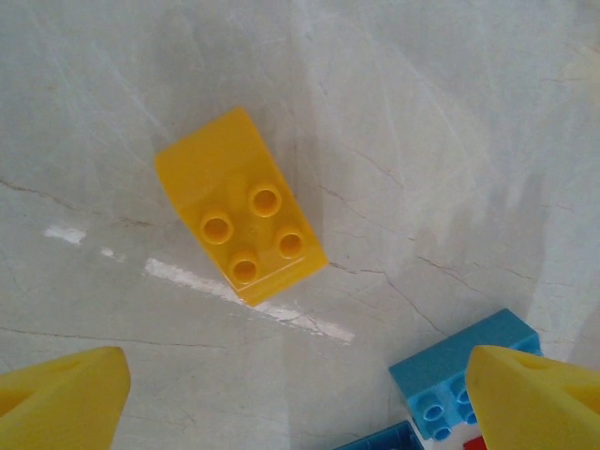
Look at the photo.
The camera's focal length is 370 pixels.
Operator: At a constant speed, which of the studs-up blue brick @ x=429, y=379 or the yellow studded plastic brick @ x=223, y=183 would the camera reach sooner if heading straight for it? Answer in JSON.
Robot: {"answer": "the yellow studded plastic brick"}
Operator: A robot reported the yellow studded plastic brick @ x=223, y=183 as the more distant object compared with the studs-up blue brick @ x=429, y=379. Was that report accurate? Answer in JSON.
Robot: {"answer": "no"}
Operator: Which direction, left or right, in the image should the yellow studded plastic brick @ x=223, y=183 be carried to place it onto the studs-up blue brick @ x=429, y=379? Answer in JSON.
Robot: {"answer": "right"}
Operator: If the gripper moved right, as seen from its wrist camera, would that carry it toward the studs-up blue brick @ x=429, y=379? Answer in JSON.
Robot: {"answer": "yes"}
